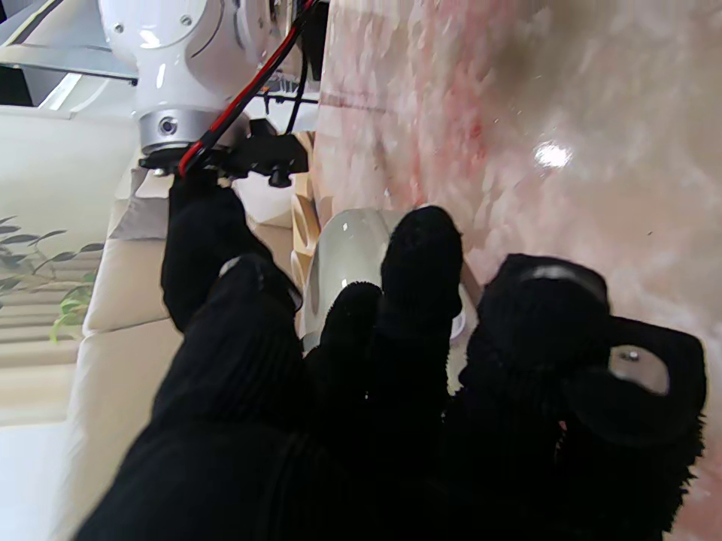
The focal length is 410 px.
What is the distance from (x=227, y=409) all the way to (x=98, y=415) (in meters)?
0.578

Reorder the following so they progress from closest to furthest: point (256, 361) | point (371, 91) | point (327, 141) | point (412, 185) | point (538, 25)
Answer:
point (256, 361) < point (538, 25) < point (412, 185) < point (371, 91) < point (327, 141)

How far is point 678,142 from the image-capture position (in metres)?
0.159

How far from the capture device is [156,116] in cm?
25.4

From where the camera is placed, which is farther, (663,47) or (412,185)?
(412,185)

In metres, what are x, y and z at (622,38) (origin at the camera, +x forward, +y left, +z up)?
(0.183, -0.116, 0.103)

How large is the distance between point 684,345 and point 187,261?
0.775 ft

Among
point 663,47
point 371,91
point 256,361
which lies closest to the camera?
point 256,361

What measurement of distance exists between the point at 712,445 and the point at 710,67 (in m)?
0.136

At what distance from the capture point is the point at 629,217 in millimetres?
179

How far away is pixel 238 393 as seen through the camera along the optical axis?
0.205 feet

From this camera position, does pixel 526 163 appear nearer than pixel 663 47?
No

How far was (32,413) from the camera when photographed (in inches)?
20.06

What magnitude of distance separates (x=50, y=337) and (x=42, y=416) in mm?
123

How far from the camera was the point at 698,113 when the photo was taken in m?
0.152

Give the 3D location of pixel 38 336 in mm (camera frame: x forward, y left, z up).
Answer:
(580, 463, -94)

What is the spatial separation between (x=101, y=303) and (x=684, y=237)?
709 mm

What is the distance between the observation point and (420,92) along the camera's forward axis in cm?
37.3

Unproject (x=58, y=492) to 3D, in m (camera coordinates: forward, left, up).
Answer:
(0.451, 0.342, -0.251)

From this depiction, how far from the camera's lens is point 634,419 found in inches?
2.35

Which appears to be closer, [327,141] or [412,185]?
[412,185]

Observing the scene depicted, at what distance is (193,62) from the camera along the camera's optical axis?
0.247 m

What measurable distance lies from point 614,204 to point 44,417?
648 millimetres
